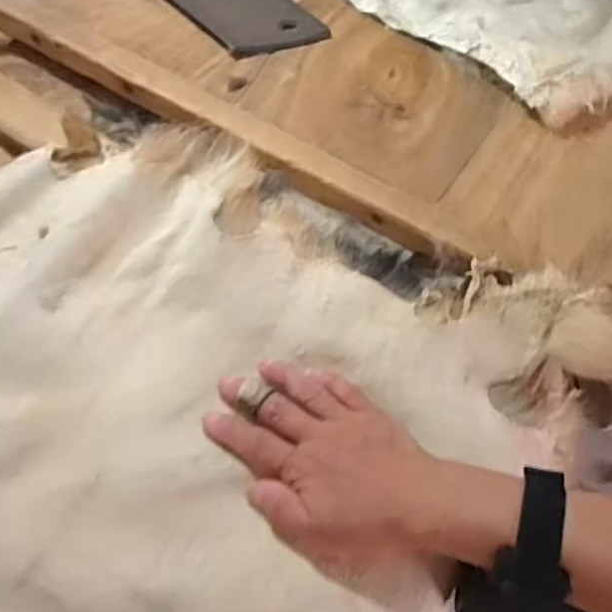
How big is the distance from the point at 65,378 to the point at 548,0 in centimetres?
53.7

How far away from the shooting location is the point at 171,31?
1.964ft

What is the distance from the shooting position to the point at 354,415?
0.432 metres

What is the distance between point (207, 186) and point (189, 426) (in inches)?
6.81

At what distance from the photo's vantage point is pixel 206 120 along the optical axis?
0.543 m

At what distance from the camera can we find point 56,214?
51.6 cm

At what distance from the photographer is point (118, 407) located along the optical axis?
0.454 metres

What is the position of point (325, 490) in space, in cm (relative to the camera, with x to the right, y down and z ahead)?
(1.4, 9.9, 40.4)

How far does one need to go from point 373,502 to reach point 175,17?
1.456ft

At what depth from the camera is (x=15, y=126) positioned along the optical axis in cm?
55.7

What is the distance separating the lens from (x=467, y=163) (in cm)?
52.8

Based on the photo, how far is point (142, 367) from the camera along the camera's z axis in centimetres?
46.9

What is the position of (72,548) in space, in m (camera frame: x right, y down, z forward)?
(-0.122, 0.127, 0.410)

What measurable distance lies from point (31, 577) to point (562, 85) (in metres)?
0.490

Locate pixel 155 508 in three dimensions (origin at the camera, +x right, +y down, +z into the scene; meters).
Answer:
(-0.082, 0.112, 0.425)

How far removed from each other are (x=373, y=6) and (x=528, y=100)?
176 mm

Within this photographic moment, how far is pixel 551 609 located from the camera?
1.164ft
